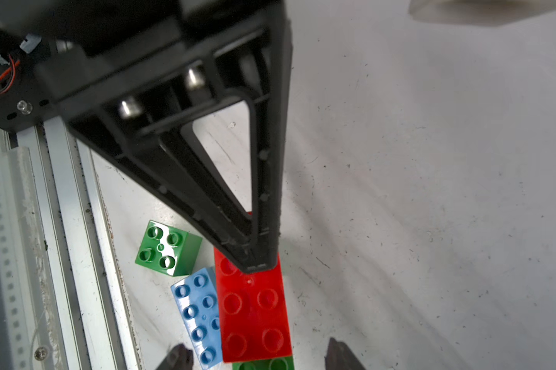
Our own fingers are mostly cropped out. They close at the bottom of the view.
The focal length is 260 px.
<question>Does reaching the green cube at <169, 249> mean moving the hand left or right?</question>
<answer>Left.</answer>
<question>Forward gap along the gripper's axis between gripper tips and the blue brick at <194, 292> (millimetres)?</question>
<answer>About 89mm.</answer>
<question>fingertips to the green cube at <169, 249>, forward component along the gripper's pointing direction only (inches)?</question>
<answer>About 3.7in.</answer>
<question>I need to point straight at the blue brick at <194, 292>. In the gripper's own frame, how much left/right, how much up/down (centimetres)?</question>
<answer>4.9cm left and 5.2cm down.</answer>
